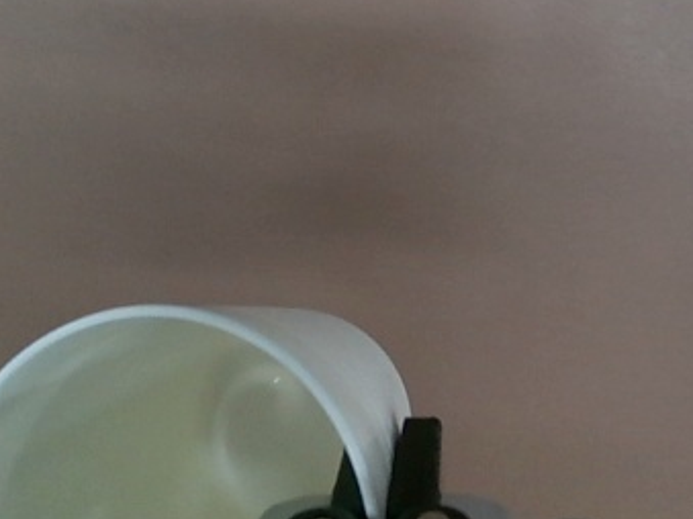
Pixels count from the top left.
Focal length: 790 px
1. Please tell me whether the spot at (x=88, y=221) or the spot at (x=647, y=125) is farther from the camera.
the spot at (x=88, y=221)
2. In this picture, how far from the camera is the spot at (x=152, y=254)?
48.7 centimeters
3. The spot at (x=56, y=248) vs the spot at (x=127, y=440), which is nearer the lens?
the spot at (x=127, y=440)
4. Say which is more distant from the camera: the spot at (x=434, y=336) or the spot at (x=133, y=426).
the spot at (x=434, y=336)
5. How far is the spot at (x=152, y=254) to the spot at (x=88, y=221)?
4.3 centimeters
